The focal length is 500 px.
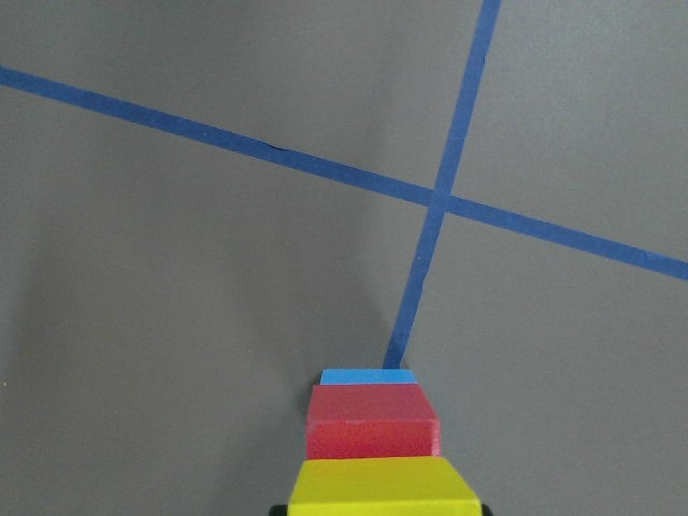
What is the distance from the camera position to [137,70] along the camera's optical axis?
0.898 ft

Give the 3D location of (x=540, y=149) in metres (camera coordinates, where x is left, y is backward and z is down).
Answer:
(-0.109, -0.278, -0.061)

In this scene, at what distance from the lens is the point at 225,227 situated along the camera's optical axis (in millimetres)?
277

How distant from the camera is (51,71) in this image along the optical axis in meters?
0.27

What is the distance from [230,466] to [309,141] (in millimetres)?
187

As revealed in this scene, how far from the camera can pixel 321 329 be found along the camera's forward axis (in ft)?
0.92

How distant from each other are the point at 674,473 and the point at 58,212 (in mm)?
377

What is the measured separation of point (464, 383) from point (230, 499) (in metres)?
0.15

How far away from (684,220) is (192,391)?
0.29 m

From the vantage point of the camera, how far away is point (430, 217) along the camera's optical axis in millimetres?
278

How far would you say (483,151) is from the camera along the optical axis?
27.7 cm

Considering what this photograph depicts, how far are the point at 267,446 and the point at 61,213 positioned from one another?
17.3 cm

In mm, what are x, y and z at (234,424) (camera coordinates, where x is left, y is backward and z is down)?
(61, -280, 92)

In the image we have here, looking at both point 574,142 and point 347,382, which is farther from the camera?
point 574,142

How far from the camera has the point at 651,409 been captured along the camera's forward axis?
28.2 centimetres

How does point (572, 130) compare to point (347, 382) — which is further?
point (572, 130)

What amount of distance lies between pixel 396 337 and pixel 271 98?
0.15 meters

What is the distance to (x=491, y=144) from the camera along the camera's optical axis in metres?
0.28

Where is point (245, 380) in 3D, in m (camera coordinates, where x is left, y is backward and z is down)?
(0.055, -0.280, 0.067)

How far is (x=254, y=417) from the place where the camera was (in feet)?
0.92
